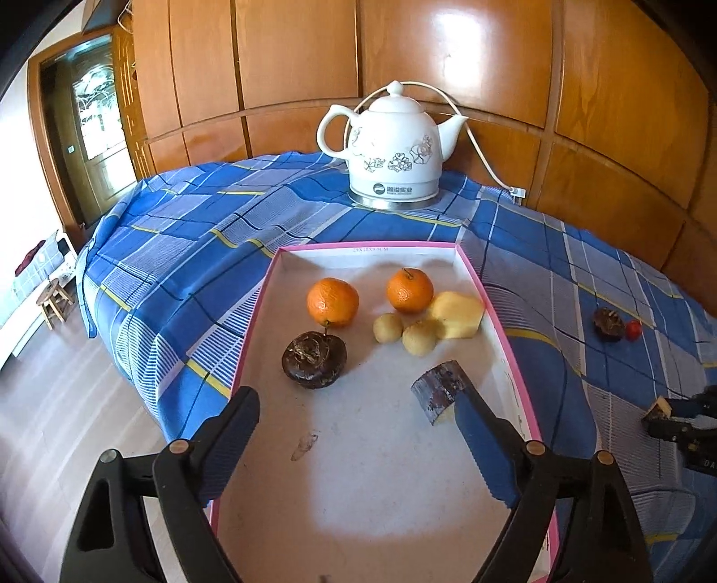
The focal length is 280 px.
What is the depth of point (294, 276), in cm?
27.9
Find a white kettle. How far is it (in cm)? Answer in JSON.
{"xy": [397, 152], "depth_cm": 33.0}
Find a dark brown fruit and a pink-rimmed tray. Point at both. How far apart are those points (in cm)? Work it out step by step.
Dark brown fruit: at (314, 359), depth ≈ 18.1 cm
Pink-rimmed tray: at (386, 498), depth ≈ 13.7 cm
Offset in the image plane ≈ 9.2 cm
Depth offset = 18.1 - 13.7 = 4.4 cm
Distance = sqrt(offset in the image plane^2 + depth offset^2) = sqrt(9.2^2 + 4.4^2) = 10.2 cm
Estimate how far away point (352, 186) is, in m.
0.414
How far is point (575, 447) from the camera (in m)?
0.139
